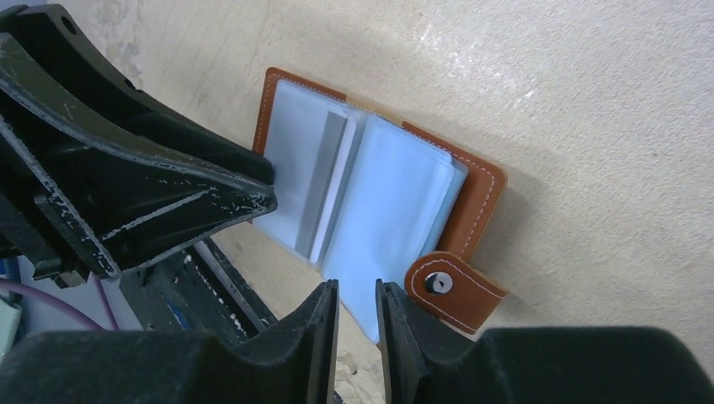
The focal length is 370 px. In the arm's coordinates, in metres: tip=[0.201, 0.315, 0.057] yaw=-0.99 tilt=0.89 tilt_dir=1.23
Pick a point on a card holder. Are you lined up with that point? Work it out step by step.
Card holder: pixel (360, 164)
Where the gripper would land if lowered straight down: (390, 258)
Offset right in the picture ~ -0.024 m
Offset up in the picture ~ 0.042 m
Picture right, in the arm's axes = (cos(yaw), sin(yaw)) = (cos(-0.99), sin(-0.99)) = (0.549, -0.836)
Picture up, in the arm's axes = (-sin(yaw), cos(yaw)) = (0.836, 0.549)
Move = offset right * picture right + offset up * picture up = -0.024 * (0.549, -0.836) + 0.042 * (0.836, 0.549) = (0.022, 0.043) m
Target = tip + move = (0.201, 0.315) + (0.022, 0.043) = (0.223, 0.358) m
Length of the move = sqrt(0.022**2 + 0.043**2) = 0.048 m
Lined up (within 0.02 m)? 0.048 >= 0.02, so no
